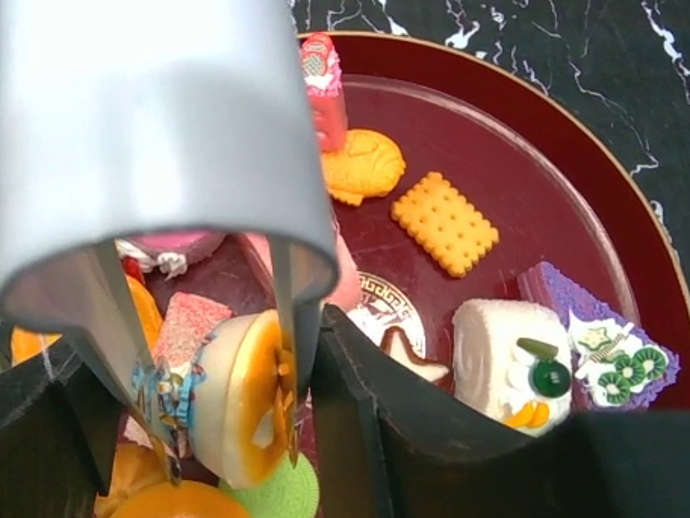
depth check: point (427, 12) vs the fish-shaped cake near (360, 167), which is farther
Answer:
Point (427, 12).
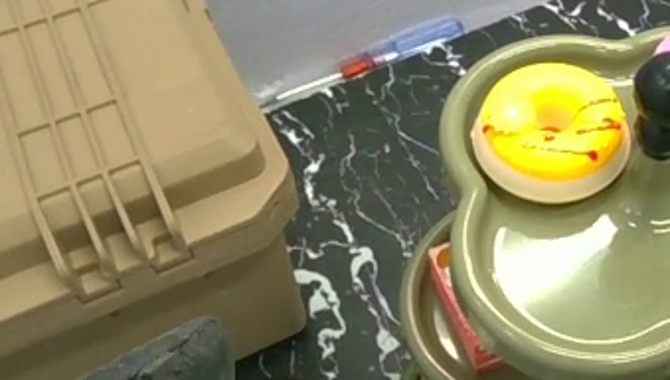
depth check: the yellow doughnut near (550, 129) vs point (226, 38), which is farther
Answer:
Point (226, 38).
